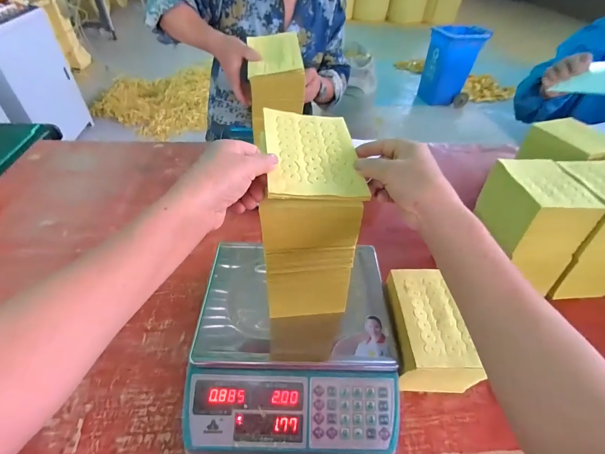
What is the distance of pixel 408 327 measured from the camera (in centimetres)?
44.6

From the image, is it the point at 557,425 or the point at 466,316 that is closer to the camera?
the point at 557,425

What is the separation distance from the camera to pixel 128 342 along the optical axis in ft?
1.745

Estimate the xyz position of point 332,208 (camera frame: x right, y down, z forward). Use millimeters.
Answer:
(34, -21, 351)

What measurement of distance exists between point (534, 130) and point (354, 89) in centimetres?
178.4

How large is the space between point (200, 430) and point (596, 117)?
4.667 feet

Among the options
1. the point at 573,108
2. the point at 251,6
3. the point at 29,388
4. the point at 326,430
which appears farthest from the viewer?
the point at 573,108

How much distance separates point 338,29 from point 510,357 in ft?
3.457

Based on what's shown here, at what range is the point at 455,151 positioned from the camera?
3.387 ft

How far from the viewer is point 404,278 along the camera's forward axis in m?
0.501

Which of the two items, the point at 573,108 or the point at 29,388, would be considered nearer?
the point at 29,388

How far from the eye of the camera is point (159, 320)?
1.860ft

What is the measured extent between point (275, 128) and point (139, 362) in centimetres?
44.4

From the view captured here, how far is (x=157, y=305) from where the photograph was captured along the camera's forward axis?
587 mm

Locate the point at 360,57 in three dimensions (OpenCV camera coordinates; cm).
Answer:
(41.2, -119.7, 215.4)

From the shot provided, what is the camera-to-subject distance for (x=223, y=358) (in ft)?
1.464

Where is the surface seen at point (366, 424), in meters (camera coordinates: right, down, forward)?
(0.088, 0.272, 0.419)

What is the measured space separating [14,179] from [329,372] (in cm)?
95.8

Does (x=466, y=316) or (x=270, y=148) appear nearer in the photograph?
(x=466, y=316)

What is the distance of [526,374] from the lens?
9.90 inches

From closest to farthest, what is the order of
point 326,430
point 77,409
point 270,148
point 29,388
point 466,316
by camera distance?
point 29,388 → point 466,316 → point 270,148 → point 326,430 → point 77,409

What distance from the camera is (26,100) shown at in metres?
1.990

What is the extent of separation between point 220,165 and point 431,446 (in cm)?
49.0
